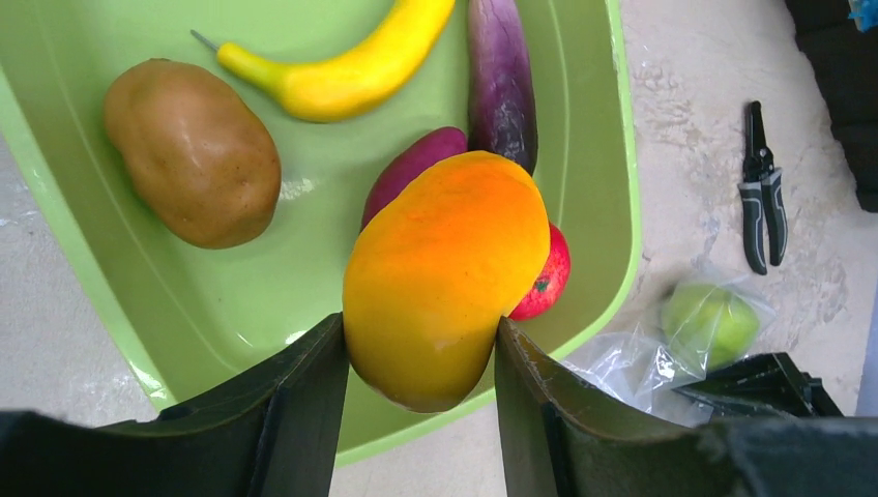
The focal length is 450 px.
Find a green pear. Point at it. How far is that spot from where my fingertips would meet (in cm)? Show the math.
Where the fingertips would meet: at (422, 324), depth ≈ 14.8 cm
Green pear: at (708, 318), depth ≈ 35.5 cm
Forward = object depth - fingertip depth = 35.5 - 14.8 = 20.7 cm
Right of the fingertips ≈ 21.8 cm
Down from the fingertips ≈ 3.0 cm
Total distance = √(forward² + right² + down²) = √(20.7² + 21.8² + 3.0²) = 30.2 cm
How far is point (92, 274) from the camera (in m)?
0.167
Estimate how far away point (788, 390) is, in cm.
32.0
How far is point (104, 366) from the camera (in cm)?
24.1
